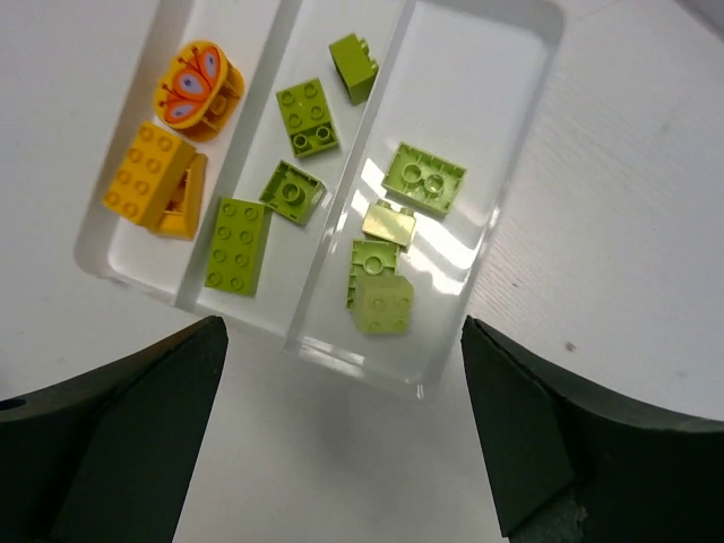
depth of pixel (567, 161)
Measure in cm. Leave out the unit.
30.1

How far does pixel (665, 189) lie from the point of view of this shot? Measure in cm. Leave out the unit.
29.4

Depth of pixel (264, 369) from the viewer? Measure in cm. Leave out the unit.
32.2

